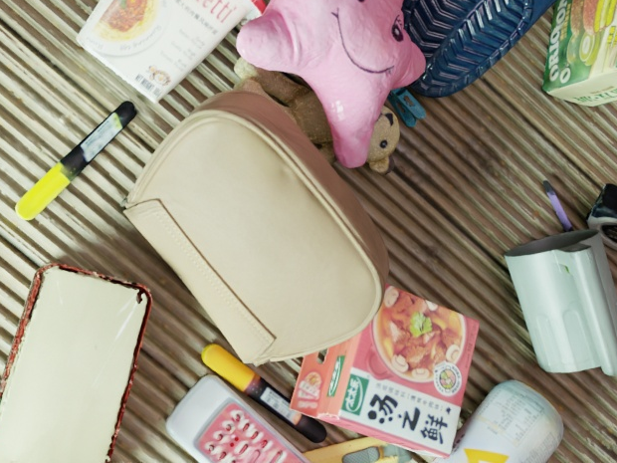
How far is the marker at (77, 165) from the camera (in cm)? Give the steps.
Edges: (19, 216), (134, 104)
True size parallel to the image plane: about 12.5 cm
Apparent size = sqrt((134 - 19)^2 + (216 - 104)^2) = 161 px
Focal length: about 910 px
Depth = focal length * true size / apparent size = 910 * 12.5 / 161 = 70.7 cm
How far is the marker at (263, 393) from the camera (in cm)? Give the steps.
Edges: (203, 348), (326, 438)
True size parallel to the image plane: about 12.0 cm
Apparent size = sqrt((326 - 203)^2 + (438 - 348)^2) = 152 px
Depth = focal length * true size / apparent size = 910 * 12.0 / 152 = 71.8 cm
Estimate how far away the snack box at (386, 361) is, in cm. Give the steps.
Edges: (302, 357), (460, 409)
True size parallel to the image plane: about 13.4 cm
Apparent size = sqrt((460 - 302)^2 + (409 - 357)^2) = 166 px
Depth = focal length * true size / apparent size = 910 * 13.4 / 166 = 73.5 cm
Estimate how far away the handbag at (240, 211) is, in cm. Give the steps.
Edges: (177, 125), (348, 339)
True size parallel to the image plane: about 20.8 cm
Apparent size = sqrt((348 - 177)^2 + (339 - 125)^2) = 274 px
Depth = focal length * true size / apparent size = 910 * 20.8 / 274 = 69.1 cm
